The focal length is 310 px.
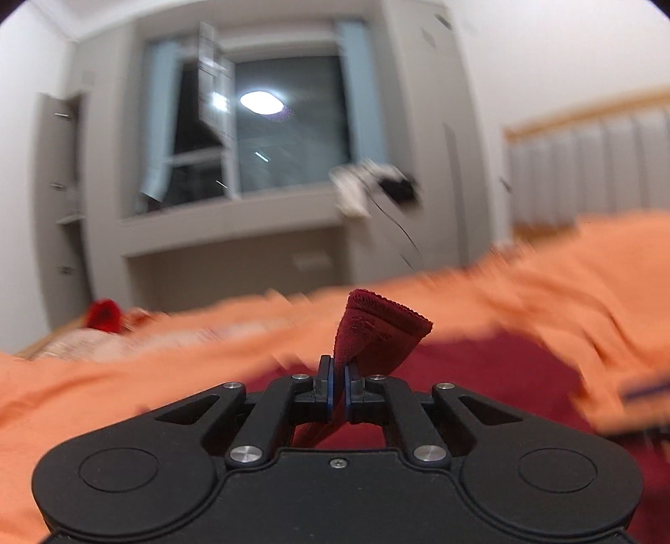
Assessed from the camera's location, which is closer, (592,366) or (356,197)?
(592,366)

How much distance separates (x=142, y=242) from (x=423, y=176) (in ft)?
5.535

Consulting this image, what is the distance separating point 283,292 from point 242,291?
29.1 cm

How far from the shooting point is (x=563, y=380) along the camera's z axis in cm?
27.5

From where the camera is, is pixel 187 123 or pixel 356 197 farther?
pixel 187 123

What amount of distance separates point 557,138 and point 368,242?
114.5 centimetres

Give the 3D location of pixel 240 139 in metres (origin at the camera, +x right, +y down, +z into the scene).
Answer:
(-0.826, -1.218, 2.214)

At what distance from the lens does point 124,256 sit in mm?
1492

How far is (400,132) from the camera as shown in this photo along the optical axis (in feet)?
6.053

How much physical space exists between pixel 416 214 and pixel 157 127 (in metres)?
1.873

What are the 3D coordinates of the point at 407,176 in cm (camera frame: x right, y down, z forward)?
(39.6, -70.9, 182.1)

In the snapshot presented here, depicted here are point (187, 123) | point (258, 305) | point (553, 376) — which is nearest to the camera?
point (553, 376)

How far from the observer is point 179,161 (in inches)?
79.51

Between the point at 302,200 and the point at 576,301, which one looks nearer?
the point at 576,301

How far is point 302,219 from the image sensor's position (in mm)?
1670

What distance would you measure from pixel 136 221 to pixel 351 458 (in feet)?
6.156

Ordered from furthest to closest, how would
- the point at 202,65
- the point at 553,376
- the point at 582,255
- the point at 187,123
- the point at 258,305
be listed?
1. the point at 187,123
2. the point at 202,65
3. the point at 258,305
4. the point at 582,255
5. the point at 553,376

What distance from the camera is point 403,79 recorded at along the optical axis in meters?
1.626

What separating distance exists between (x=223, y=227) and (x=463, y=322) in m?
1.437

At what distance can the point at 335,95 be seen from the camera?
2331 mm

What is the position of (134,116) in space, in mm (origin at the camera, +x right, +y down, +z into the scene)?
(-1427, -1191, 1538)

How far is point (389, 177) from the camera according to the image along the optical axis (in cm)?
173.1

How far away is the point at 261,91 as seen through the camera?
2.166 meters
